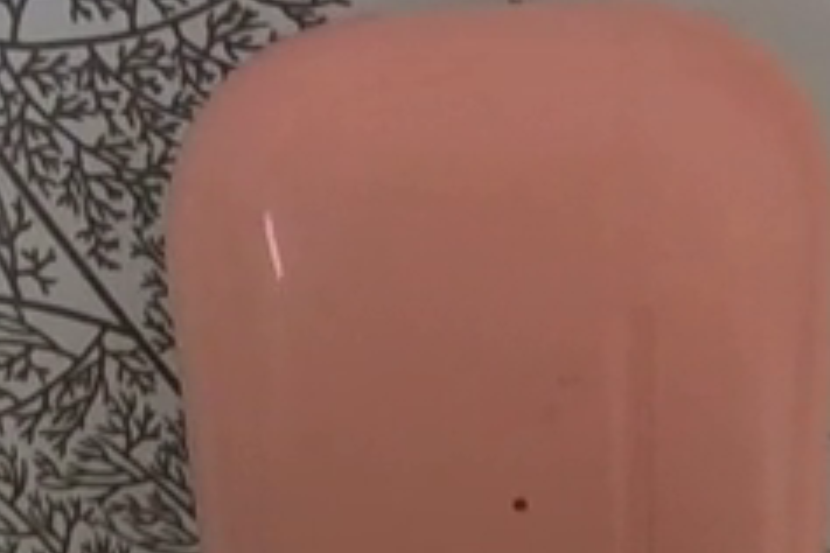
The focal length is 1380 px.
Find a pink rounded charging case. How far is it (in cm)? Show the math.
Location: (506, 257)
Opposite edges: (187, 418), (828, 418)
Size in pixels = 828 − 187 = 641 px
Physical size ≈ 4.4 cm
Distance = focal length × physical size ÷ size in pixels = 1380 × 4.4 ÷ 641 = 9.5 cm
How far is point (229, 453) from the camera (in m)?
0.094
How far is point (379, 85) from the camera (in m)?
0.088
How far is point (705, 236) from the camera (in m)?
0.088
